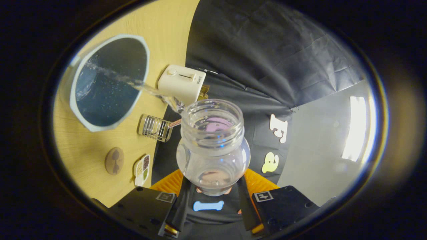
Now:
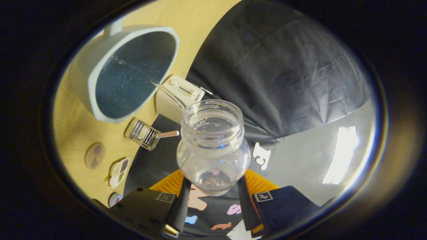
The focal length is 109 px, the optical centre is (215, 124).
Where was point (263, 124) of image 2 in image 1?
[275, 95]
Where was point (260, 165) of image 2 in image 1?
[279, 138]
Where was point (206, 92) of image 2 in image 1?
[209, 72]
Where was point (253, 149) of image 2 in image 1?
[269, 122]
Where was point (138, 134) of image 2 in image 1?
[151, 128]
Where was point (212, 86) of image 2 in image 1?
[214, 66]
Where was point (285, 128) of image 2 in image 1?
[298, 97]
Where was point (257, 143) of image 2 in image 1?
[272, 115]
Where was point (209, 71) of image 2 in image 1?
[207, 52]
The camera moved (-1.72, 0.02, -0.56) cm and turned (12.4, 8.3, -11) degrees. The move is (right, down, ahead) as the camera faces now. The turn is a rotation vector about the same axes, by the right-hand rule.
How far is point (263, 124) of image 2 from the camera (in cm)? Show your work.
In image 1: (275, 95)
Lens distortion: too large to triangulate
Depth ≈ 115.3 cm
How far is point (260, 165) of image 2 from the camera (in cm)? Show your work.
In image 1: (279, 138)
Lens distortion: too large to triangulate
Depth ≈ 104.1 cm
